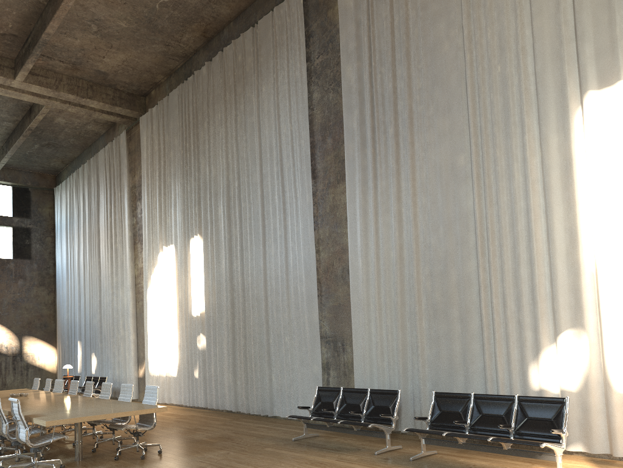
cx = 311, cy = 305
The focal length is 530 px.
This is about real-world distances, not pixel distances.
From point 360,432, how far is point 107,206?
1399 cm

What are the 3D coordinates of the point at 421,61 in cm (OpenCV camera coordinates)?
(174, -386, 843)

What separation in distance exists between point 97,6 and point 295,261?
24.7 feet

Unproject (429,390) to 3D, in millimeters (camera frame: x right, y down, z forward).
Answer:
(1830, 1305, 8270)

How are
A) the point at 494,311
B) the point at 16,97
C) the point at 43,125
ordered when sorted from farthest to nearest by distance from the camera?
the point at 43,125 → the point at 16,97 → the point at 494,311

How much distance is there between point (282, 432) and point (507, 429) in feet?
14.2

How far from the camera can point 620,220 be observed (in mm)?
6256

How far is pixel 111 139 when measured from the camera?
18598 millimetres

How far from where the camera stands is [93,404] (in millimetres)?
8314

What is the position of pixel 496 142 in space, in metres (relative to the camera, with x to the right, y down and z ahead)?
(2.56, -2.27, 7.41)

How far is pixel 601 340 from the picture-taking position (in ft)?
21.1

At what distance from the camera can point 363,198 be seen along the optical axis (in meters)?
9.32

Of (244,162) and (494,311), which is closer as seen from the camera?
(494,311)

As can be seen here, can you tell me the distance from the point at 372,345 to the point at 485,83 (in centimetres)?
439

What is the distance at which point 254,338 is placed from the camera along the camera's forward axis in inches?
462

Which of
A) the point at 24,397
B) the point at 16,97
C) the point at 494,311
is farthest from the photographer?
the point at 16,97

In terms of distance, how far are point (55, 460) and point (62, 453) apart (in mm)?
1366

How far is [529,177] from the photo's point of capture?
7033 millimetres

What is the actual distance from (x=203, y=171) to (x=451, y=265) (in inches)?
307

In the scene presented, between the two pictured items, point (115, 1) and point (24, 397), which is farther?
point (115, 1)

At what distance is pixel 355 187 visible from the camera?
31.2 ft

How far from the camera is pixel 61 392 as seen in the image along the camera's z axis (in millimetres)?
11475

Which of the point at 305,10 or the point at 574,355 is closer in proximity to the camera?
the point at 574,355
